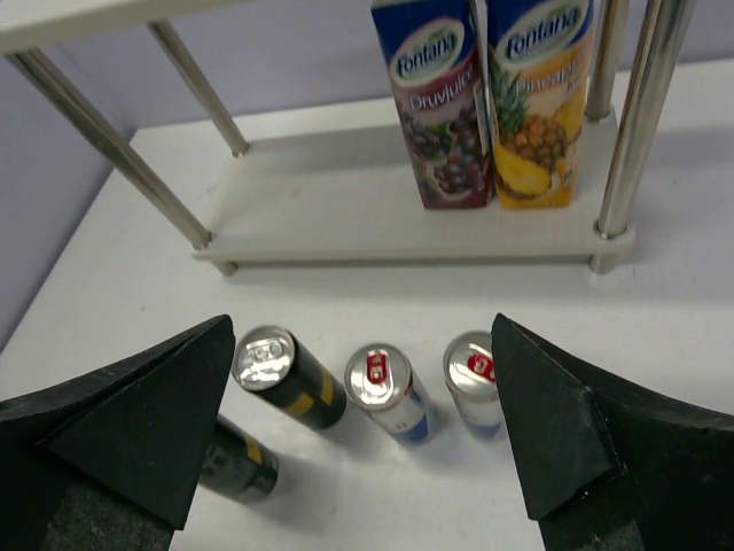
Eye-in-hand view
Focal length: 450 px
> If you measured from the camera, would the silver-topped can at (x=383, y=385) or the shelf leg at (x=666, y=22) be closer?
Going with the shelf leg.
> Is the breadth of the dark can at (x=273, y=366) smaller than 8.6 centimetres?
yes
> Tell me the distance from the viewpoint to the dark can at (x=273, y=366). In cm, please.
About 34.9 centimetres from the camera.
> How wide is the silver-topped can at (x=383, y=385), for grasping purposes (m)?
Somewhere near 0.044 metres.
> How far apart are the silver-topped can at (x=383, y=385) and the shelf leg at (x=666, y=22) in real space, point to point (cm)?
Around 28.5 centimetres, point to point.
